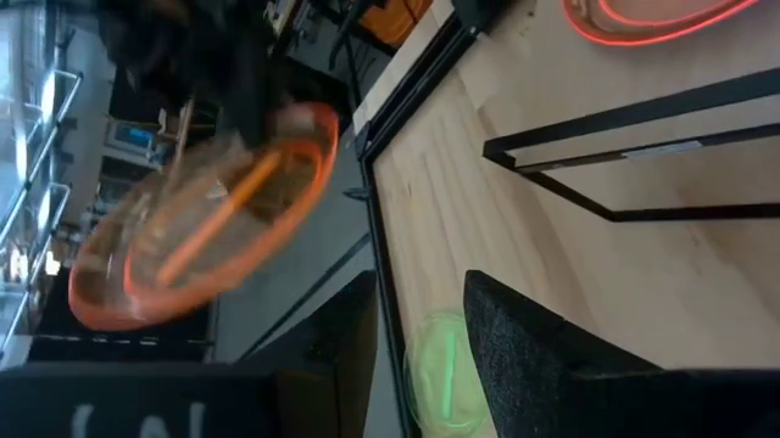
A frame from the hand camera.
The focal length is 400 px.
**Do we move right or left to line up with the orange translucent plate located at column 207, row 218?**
left

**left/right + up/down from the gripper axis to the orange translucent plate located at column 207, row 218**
left 12.7 centimetres, down 2.7 centimetres

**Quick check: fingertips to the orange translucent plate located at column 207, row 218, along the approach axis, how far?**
about 13.7 centimetres

